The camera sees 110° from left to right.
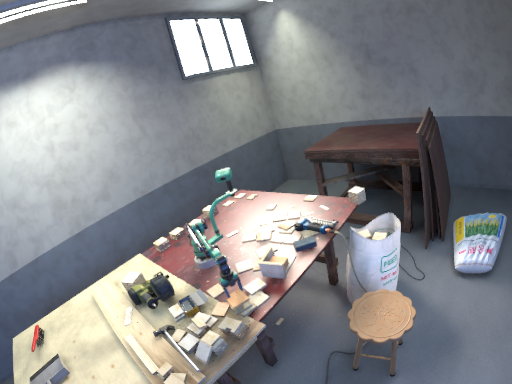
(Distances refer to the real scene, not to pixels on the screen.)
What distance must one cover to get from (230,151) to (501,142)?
3.498 metres

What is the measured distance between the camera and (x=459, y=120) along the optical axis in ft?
7.769

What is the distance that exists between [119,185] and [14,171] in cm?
112.1

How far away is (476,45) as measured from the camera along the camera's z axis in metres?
1.842

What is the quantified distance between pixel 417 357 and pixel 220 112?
3.365 m

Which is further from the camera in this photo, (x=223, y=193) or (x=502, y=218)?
(x=223, y=193)

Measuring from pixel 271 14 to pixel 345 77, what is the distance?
146.0cm

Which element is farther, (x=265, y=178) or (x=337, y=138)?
(x=265, y=178)

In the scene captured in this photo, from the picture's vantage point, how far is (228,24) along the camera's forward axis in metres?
3.366

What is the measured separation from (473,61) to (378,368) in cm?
304.9

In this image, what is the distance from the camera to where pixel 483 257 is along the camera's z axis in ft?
4.744

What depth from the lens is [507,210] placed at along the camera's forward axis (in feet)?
6.299

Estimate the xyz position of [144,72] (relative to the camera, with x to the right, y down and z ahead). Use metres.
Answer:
(-1.244, -1.333, 2.581)

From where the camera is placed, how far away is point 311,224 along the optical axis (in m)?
1.525

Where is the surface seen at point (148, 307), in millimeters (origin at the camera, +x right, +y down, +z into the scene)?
(-567, 609, 1233)

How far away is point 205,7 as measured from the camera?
9.349 feet

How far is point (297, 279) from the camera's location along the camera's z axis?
1.201 meters

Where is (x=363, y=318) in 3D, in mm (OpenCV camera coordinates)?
(540, 636, 1157)

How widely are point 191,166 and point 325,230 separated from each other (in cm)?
212.9

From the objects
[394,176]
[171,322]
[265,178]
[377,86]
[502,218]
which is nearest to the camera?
[171,322]

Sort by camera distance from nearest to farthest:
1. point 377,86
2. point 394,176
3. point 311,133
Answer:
point 377,86 → point 394,176 → point 311,133

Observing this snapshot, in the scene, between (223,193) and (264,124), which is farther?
(264,124)

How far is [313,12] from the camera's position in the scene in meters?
2.903
